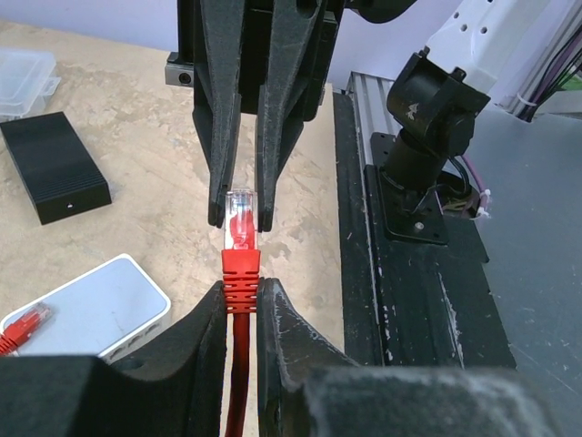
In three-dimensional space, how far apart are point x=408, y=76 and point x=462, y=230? 18.1 cm
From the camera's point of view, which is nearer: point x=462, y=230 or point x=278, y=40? point x=278, y=40
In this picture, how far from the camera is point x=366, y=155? 53.2 cm
